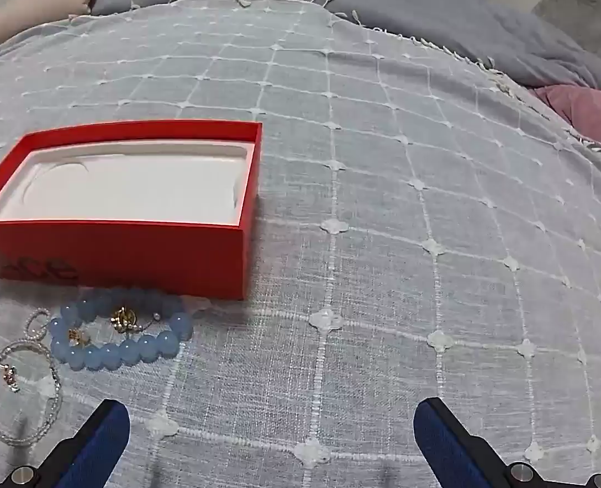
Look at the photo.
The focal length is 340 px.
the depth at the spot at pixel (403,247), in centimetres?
approx. 22.4 centimetres

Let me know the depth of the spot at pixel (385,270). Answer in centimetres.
approx. 20.9 centimetres

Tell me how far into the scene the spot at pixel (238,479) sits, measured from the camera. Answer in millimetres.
approx. 122 millimetres

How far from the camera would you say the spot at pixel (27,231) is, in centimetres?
approx. 13.4 centimetres

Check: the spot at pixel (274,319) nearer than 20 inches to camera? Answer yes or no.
yes

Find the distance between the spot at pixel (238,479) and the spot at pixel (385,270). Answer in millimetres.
approx. 146 millimetres

